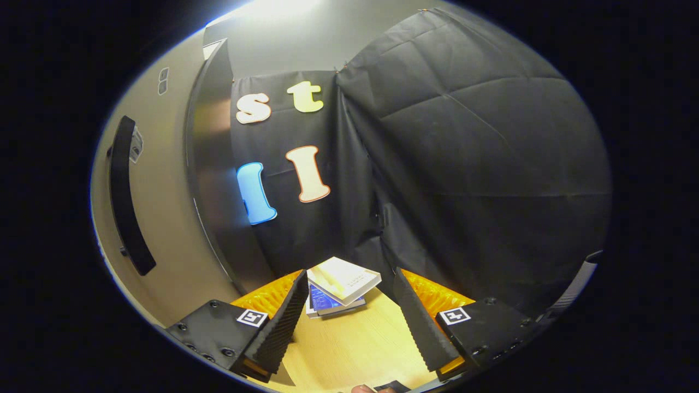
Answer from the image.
What's the range from the camera to point column 365, row 305?
Answer:
That's 49.5 centimeters.
Need to know if point column 441, row 183 is further from the camera than point column 371, row 156.
Answer:
nope
Point column 265, row 203 is further than point column 430, row 80 by how much?
Answer:
Point column 265, row 203 is farther by 27.7 centimeters.
Please compute the straight-line distance between point column 430, row 80 and point column 441, row 183.
Answer:
Close to 41.4 centimeters.
I need the actual distance from point column 371, row 156 to point column 365, row 305, not the on-screen one.
Answer:
Close to 77.9 centimeters.
Next: point column 329, row 248 or point column 272, row 262, which is closer to the camera?
Answer:
Point column 272, row 262 is closer.
Measure how far point column 265, row 203 and point column 272, row 262 are from each other.
Answer:
They're about 31.0 centimeters apart.
